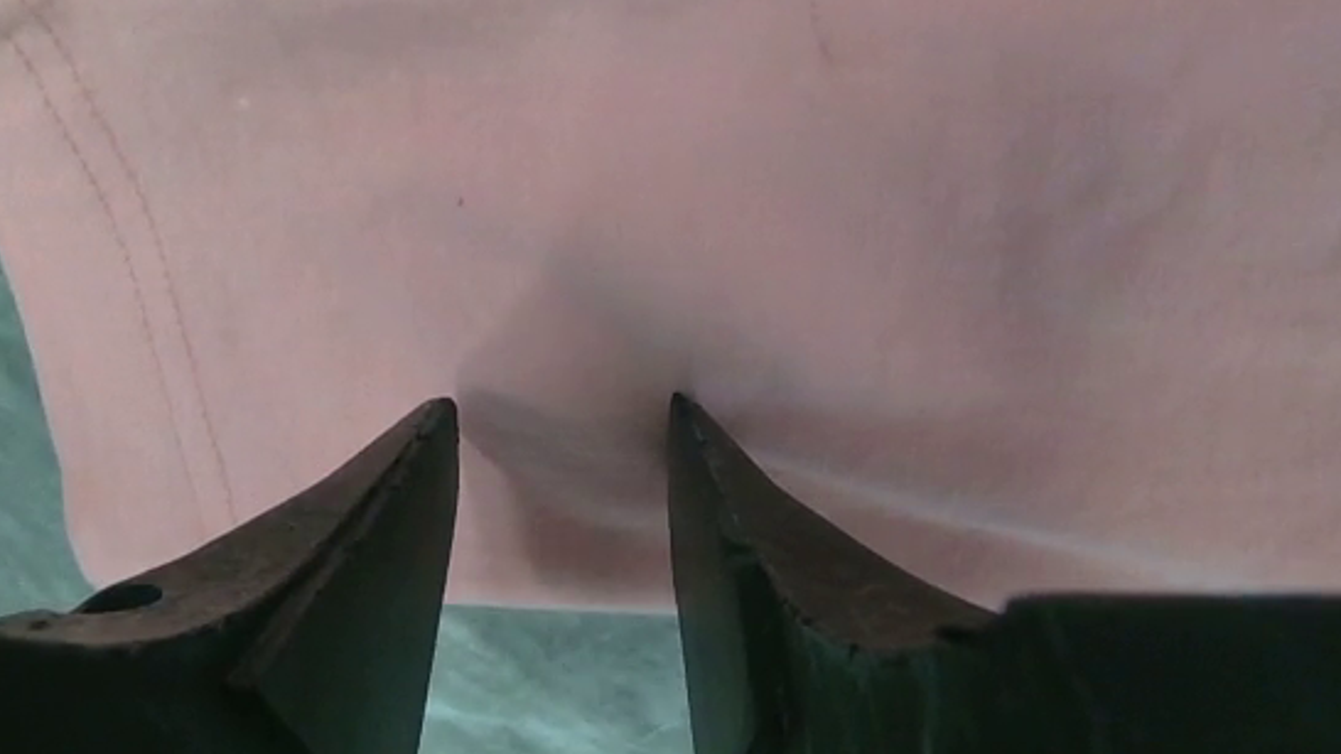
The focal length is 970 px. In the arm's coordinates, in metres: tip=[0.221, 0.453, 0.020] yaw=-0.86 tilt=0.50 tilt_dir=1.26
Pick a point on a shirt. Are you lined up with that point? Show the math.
Shirt: at (652, 42)
Where the gripper would land: (562, 420)
Error right in the image ≈ 0.012 m
Error up in the image ≈ 0.058 m
Image right, in the arm's axes = (cos(yaw), sin(yaw)) = (cos(-0.86), sin(-0.86)) = (0.652, -0.758)
Image up, in the arm's axes = (-sin(yaw), cos(yaw)) = (0.758, 0.652)
Move = error right * image right + error up * image up = 0.012 * (0.652, -0.758) + 0.058 * (0.758, 0.652) = (0.052, 0.029) m
New position = tip + move = (0.221, 0.453) + (0.052, 0.029) = (0.273, 0.482) m
Length of the move = sqrt(0.052^2 + 0.029^2) = 0.060 m
Lined up (within 0.02 m)? 0.060 >= 0.02, so no
